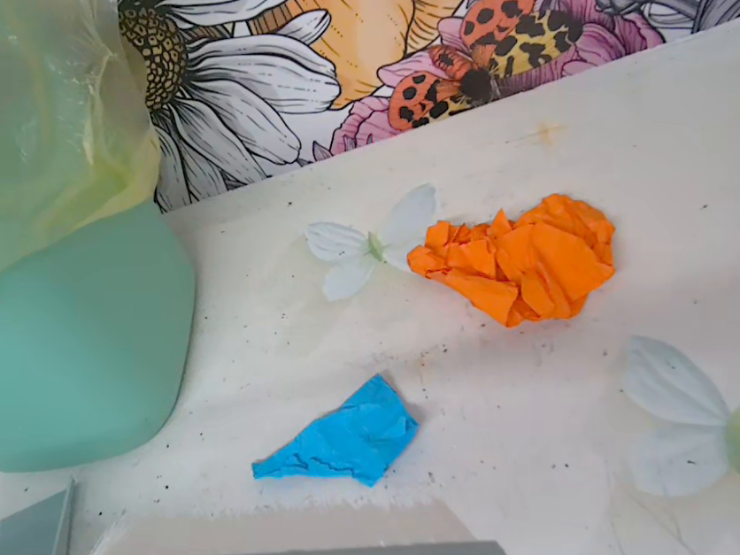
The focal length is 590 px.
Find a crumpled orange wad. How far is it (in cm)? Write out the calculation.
Location: (514, 260)
Edge pixels: (443, 284), (613, 245)
Size in the image = √((613 − 443)² + (284 − 245)²) = 174 px
True size ≈ 9.8 cm
Depth = focal length × true size ÷ size in the image = 590 × 9.8 ÷ 174 = 33.2 cm
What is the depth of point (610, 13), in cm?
44.1
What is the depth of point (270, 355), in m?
0.42
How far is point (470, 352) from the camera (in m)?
0.36
